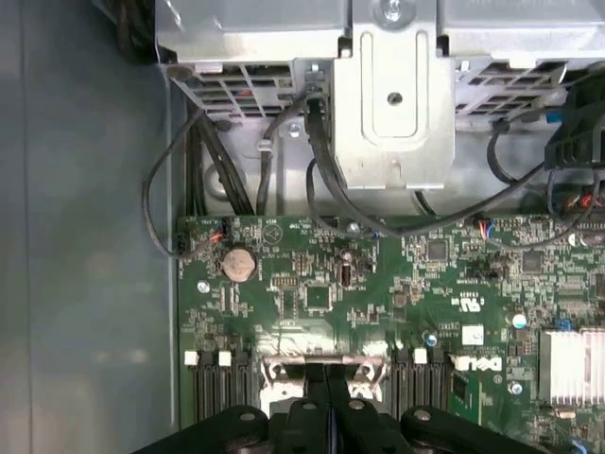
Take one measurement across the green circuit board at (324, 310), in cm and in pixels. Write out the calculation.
Real size ≈ 22.8 cm
Edge pixels: (178, 292), (540, 338)
Size in the image = √((540 − 178)² + (338 − 292)²) = 365 px
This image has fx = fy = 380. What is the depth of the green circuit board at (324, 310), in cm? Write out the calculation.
Distance = focal length × real size / size in the image = 380 × 22.8 / 365 = 23.7 cm
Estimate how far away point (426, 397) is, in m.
0.230
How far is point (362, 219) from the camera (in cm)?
18.7
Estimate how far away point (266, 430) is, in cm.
10.5
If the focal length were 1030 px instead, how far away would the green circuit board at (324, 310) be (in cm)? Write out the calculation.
Distance = focal length × real size / size in the image = 1030 × 22.8 / 365 = 64.3 cm
